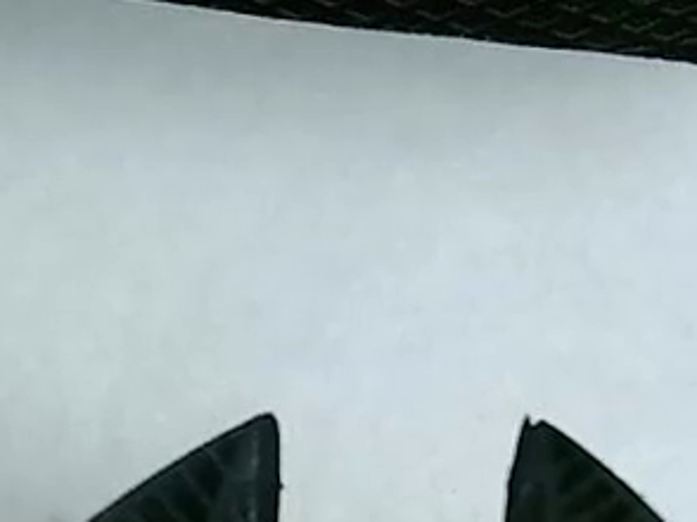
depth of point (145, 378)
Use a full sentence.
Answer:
Point (145, 378) is at a depth of 295 mm.
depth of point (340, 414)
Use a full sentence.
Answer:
Point (340, 414) is at a depth of 284 mm.
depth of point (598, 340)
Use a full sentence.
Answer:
Point (598, 340) is at a depth of 297 mm.
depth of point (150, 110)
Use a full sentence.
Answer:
Point (150, 110) is at a depth of 373 mm.
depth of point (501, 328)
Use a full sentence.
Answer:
Point (501, 328) is at a depth of 302 mm.
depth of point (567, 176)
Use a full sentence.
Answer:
Point (567, 176) is at a depth of 343 mm.
